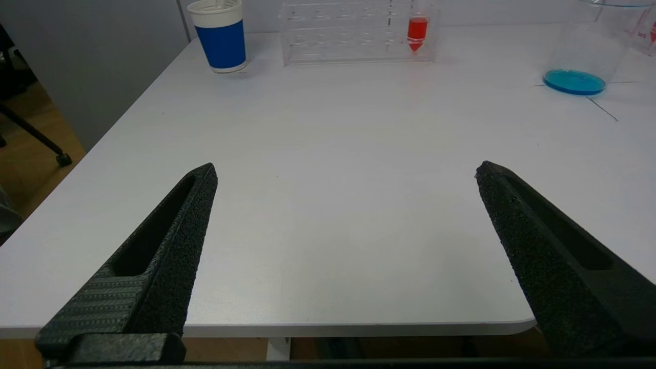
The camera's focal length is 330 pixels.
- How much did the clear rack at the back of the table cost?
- Can't tell from the photo
- Depth to the surface at (263, 210), please.
- Approximately 0.289 m.
- How far into the scene is the surface at (639, 149), counting from the camera?
- Maybe 0.323 m.
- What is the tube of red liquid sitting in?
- A clear plastic rack
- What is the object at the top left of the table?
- A blue and white cup
- Estimate the distance between the camera and the red tube seen at (417, 32).
- It's roughly 0.490 m from the lens.
